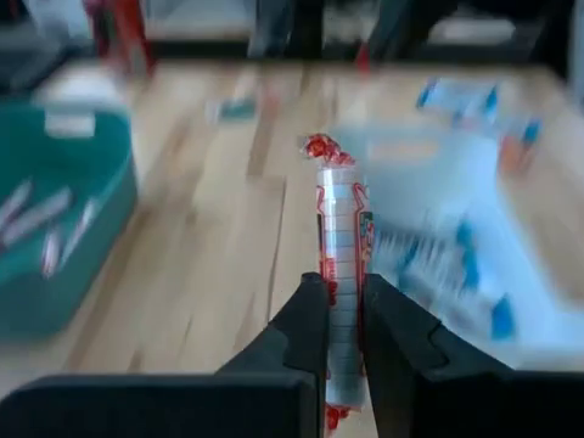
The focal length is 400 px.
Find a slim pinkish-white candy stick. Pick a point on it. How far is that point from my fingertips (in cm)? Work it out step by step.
Where the fingertips would meet: pixel (341, 291), depth ≈ 11.0 cm
Slim pinkish-white candy stick: pixel (338, 219), depth ≈ 10.0 cm
Forward = object depth - fingertip depth = 10.0 - 11.0 = -1.0 cm
Right of the fingertips ≈ -0.2 cm
Down from the fingertips ≈ -2.0 cm
Straight-line distance = √(forward² + right² + down²) = √((-1.0)² + (-0.2)² + (-2.0)²) = 2.2 cm
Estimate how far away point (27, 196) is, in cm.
36.1
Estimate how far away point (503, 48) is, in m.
0.60
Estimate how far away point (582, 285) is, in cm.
30.0
